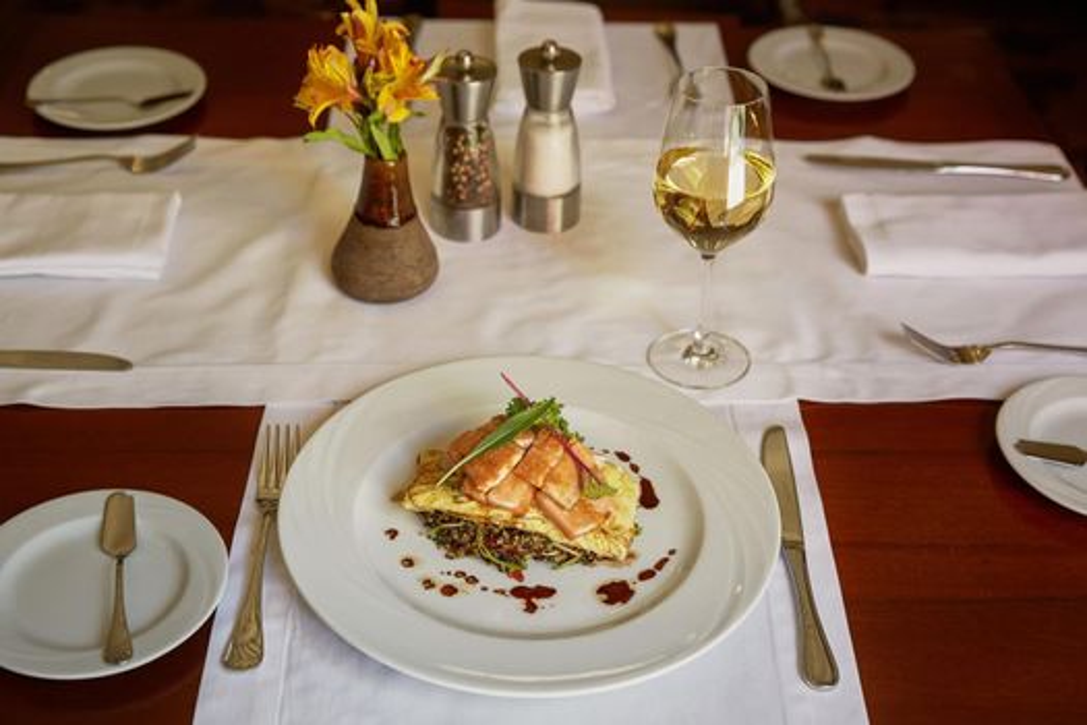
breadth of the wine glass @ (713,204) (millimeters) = 74
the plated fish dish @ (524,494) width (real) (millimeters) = 133
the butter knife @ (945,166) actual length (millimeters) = 216
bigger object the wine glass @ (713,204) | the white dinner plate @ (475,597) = white dinner plate
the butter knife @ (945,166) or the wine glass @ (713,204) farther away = butter knife
